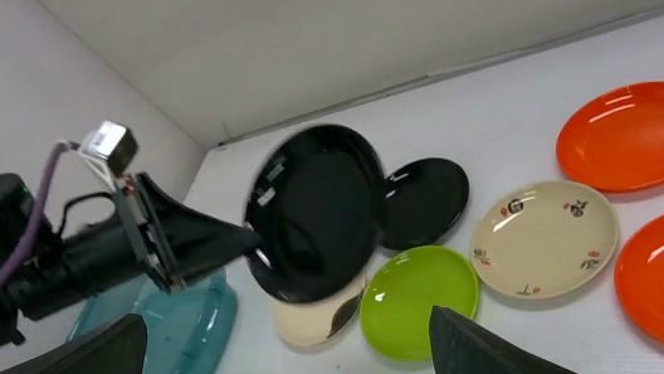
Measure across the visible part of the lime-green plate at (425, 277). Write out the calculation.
True span ≈ 15.0 cm
Opposite edges: (371, 345), (463, 258)
Apparent span = √((463 - 371)² + (345 - 258)²) = 127 px
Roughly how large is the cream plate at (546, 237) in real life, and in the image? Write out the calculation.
True span ≈ 15.0 cm
Opposite edges: (472, 239), (618, 239)
Apparent span = 618 - 472 = 146 px
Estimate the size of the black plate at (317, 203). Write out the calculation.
True span ≈ 14.1 cm
Opposite edges: (309, 128), (320, 299)
Apparent span = √((320 - 309)² + (299 - 128)²) = 171 px
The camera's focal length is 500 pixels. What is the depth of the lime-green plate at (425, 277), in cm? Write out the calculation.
Depth = focal length · true span / apparent span = 500 · 15.0 / 127 = 59.1 cm
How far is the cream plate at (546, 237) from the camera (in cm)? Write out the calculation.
Depth = focal length · true span / apparent span = 500 · 15.0 / 146 = 51.4 cm
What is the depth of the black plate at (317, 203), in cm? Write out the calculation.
Depth = focal length · true span / apparent span = 500 · 14.1 / 171 = 41.2 cm
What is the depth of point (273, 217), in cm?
43.4
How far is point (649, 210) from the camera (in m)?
0.49
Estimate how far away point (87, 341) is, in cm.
11.5
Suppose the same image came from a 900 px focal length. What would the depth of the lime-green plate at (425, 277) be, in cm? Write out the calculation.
Depth = focal length · true span / apparent span = 900 · 15.0 / 127 = 106.3 cm
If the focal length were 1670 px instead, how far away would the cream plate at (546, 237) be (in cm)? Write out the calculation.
Depth = focal length · true span / apparent span = 1670 · 15.0 / 146 = 171.6 cm
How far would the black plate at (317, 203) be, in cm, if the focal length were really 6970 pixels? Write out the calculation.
Depth = focal length · true span / apparent span = 6970 · 14.1 / 171 = 574.7 cm
